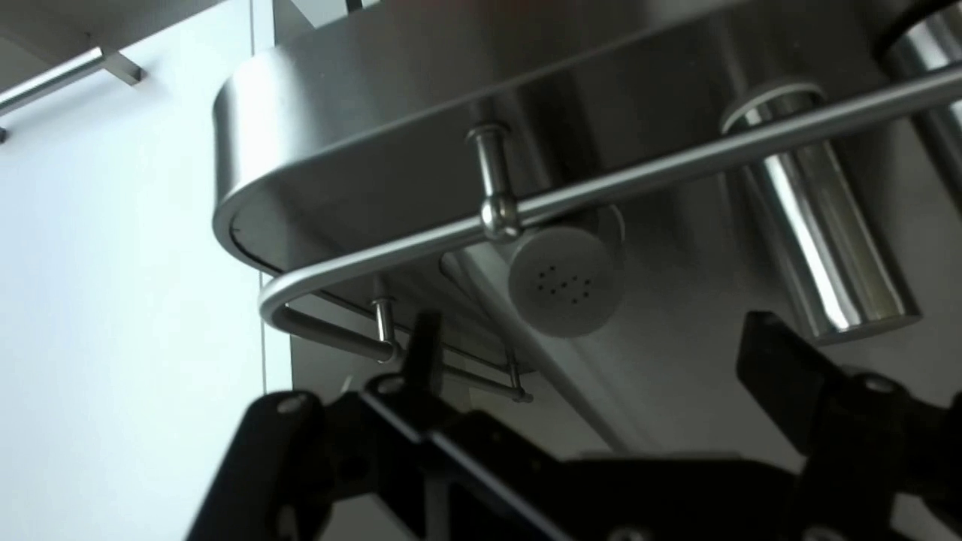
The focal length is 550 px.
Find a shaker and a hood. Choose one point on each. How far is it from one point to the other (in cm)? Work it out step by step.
Shaker: at (564, 282), depth ≈ 17.0 cm
Hood: at (339, 112), depth ≈ 17.4 cm
Gap in the image plane ≈ 8.9 cm
Depth gap = 17.4 − 17.0 = 0.4 cm
Straight-line distance = √(gap in the image plane² + depth gap²) = √(8.9² + 0.4²) = 8.9 cm
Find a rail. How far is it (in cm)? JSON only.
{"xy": [676, 164], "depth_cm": 15.3}
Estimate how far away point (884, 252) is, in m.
0.161
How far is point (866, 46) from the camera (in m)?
0.170
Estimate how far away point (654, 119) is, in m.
0.187
